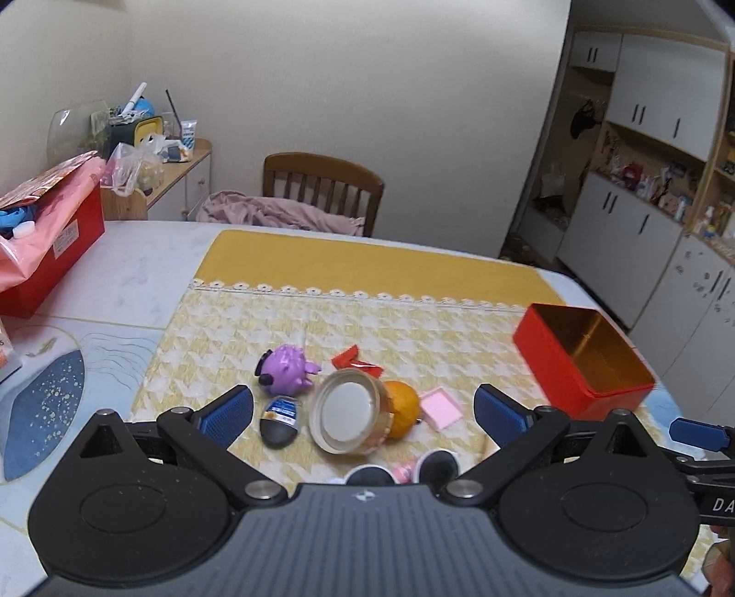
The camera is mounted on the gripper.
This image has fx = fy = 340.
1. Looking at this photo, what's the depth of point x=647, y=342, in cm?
around 166.2 cm
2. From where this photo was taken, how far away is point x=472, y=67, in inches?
around 40.6 in
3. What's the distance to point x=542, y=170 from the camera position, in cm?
around 277.3 cm
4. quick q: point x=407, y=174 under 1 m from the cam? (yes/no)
no
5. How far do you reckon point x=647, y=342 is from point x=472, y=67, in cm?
around 193.3 cm
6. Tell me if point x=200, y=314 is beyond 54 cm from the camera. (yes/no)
no
